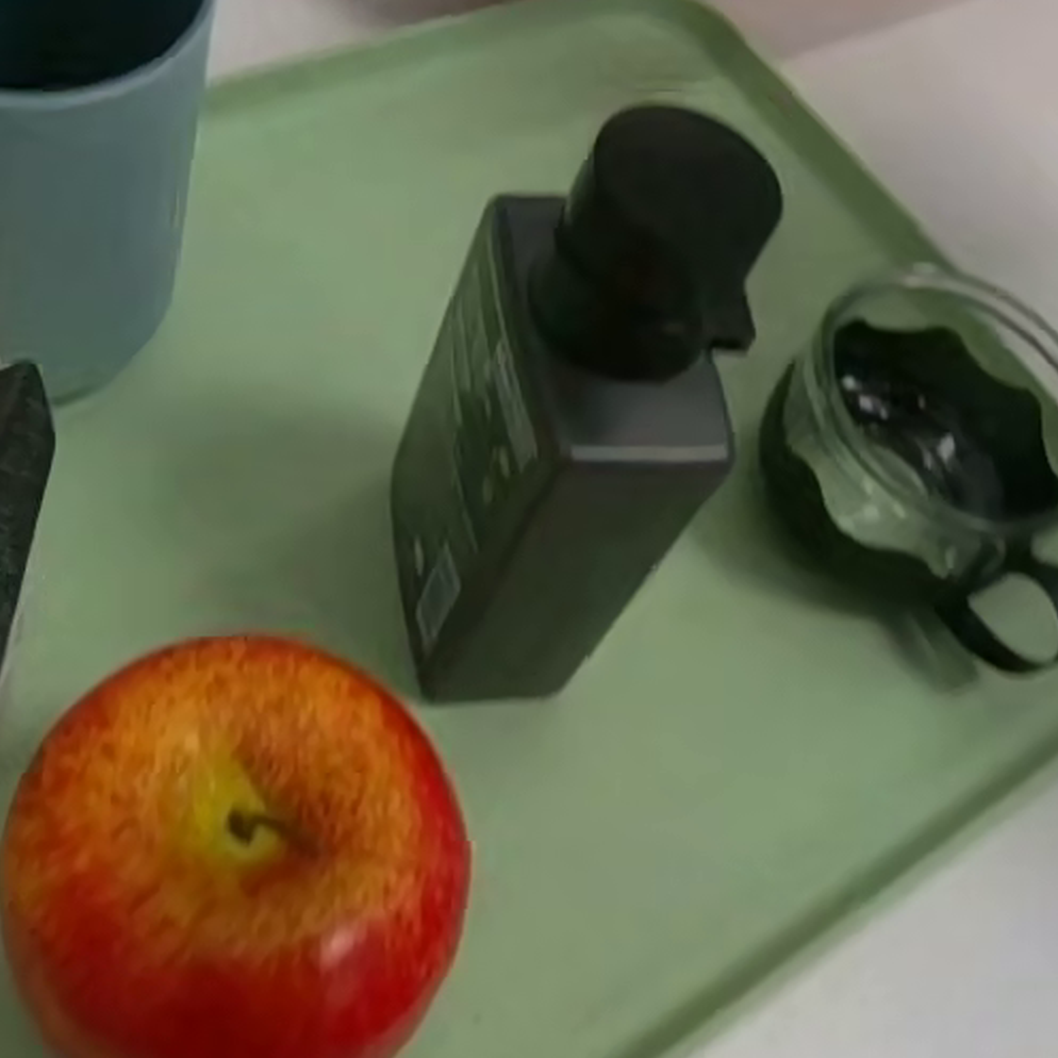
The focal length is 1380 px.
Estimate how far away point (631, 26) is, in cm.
44.7
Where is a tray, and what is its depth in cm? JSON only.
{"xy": [701, 803], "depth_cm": 30.8}
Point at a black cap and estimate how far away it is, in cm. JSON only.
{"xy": [673, 211], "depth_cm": 21.4}
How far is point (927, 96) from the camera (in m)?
0.472
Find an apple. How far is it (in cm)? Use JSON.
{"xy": [239, 846], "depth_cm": 21.4}
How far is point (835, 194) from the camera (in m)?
0.426
